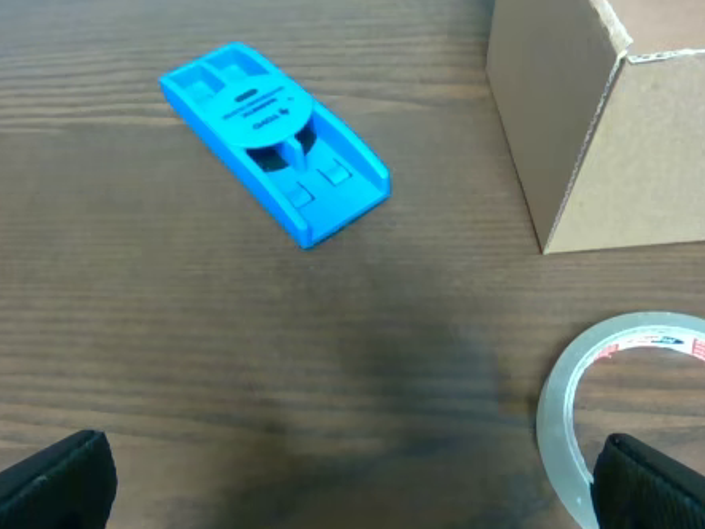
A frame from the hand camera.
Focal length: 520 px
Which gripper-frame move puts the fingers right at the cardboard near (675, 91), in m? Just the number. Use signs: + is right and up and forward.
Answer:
+0.100, +0.055, +0.095
